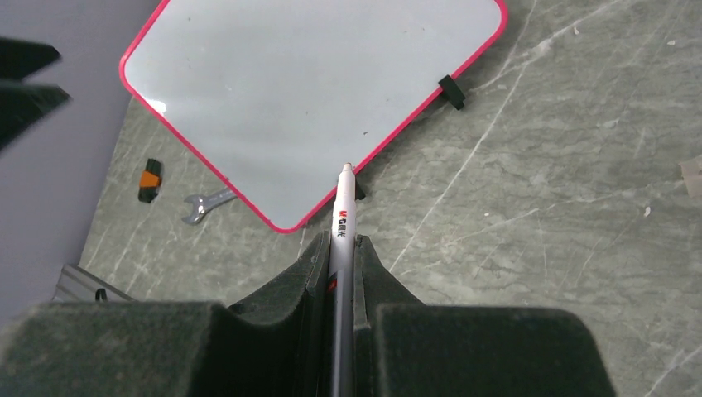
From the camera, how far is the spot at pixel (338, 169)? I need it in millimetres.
roughly 410 millimeters
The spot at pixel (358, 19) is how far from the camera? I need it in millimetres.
roughly 366 millimeters
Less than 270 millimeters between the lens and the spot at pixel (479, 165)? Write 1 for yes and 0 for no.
0
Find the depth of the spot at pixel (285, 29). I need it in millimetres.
roughly 377 millimeters
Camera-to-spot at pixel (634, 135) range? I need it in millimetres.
roughly 314 millimeters
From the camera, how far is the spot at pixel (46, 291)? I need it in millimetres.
roughly 689 millimeters
